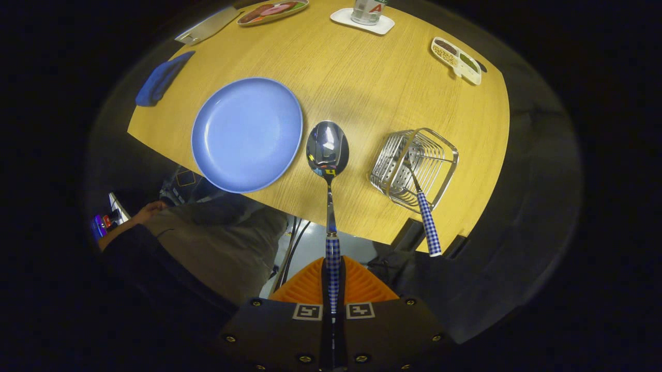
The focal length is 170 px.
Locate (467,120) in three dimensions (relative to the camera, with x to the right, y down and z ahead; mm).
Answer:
(280, -175, 243)

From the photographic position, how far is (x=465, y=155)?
267mm

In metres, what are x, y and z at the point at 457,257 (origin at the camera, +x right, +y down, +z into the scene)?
(0.313, 0.190, 0.317)

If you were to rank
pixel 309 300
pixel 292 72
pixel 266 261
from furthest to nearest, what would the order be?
pixel 266 261, pixel 292 72, pixel 309 300

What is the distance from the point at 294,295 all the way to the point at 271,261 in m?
0.35

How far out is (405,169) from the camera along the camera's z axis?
261 millimetres

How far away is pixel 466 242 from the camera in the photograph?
1.027 feet

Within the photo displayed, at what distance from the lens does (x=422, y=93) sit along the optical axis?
227 mm

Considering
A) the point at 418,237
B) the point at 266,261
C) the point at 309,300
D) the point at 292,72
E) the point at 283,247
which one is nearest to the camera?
the point at 309,300

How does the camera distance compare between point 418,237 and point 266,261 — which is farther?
point 266,261

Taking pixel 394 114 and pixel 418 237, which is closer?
pixel 394 114

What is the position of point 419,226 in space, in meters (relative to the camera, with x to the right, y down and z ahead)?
(0.165, 0.075, 0.294)

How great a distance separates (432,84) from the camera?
220 mm

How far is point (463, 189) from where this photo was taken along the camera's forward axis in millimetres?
289

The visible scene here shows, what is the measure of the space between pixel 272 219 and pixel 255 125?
39.6cm

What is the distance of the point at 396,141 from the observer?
0.698ft

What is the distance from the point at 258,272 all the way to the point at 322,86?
1.366 ft

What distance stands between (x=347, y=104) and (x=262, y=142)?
0.15 metres

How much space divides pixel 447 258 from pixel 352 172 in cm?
34.3

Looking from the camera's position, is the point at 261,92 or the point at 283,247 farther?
the point at 283,247

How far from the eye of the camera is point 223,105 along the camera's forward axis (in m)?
0.21

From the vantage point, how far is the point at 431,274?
0.64 m

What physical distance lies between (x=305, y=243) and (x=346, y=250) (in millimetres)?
337
